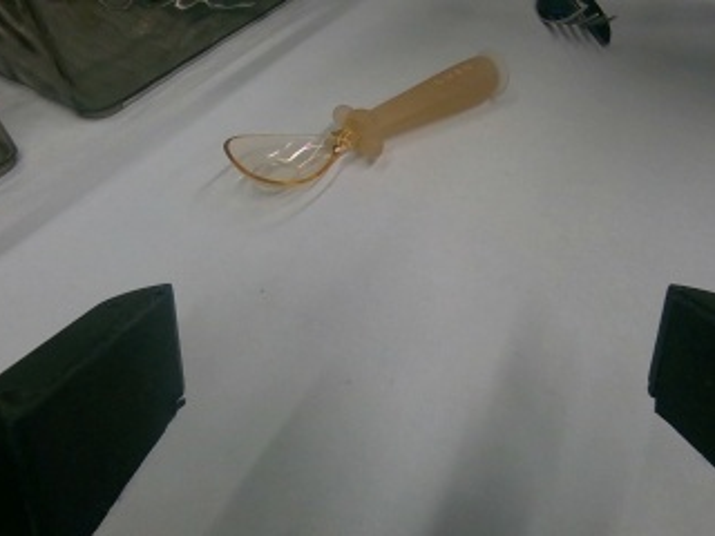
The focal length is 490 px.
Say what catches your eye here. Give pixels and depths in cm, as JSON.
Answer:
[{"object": "amber spoon", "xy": [367, 117], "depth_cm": 18.5}]

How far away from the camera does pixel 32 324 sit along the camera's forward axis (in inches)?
5.48

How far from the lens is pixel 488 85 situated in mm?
203

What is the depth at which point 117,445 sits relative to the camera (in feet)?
0.239

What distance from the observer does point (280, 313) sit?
145 millimetres

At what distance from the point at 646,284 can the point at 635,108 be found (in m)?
0.106

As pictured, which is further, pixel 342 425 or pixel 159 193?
pixel 159 193

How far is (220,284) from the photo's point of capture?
150 millimetres

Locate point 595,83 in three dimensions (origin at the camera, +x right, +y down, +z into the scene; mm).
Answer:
(115, -89, 231)

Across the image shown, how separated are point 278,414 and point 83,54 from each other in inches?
5.89

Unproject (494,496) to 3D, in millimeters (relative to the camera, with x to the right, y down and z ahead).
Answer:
(33, 55, 116)

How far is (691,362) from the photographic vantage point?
0.071 m

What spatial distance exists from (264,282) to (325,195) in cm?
4.3

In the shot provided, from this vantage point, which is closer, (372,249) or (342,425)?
(342,425)

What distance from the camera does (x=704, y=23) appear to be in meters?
0.276

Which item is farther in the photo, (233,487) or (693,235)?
(693,235)

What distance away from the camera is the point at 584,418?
129 millimetres
